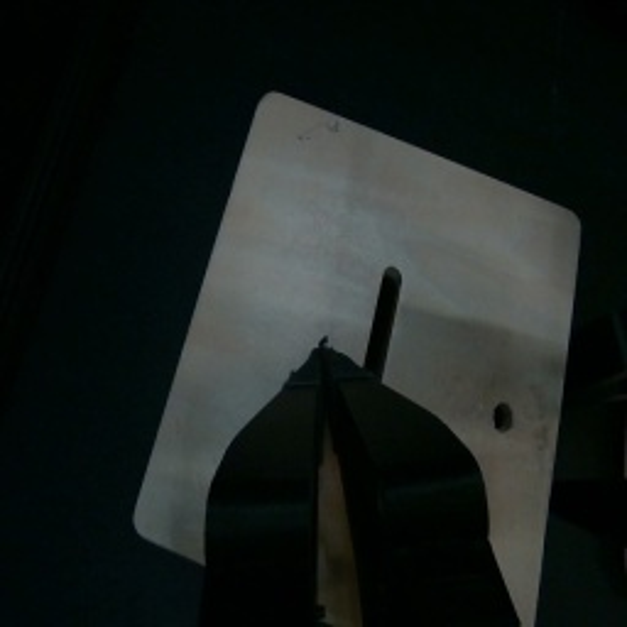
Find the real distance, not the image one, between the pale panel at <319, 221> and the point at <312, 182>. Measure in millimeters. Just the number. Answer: 13
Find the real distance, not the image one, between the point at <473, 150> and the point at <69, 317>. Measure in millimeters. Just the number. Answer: 258
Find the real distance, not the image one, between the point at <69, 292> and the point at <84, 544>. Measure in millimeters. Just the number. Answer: 107
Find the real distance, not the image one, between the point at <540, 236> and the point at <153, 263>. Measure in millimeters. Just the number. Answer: 203
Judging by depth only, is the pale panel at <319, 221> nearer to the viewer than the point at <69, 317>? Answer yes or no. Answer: Yes.
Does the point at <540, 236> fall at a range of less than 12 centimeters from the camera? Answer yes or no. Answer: No.
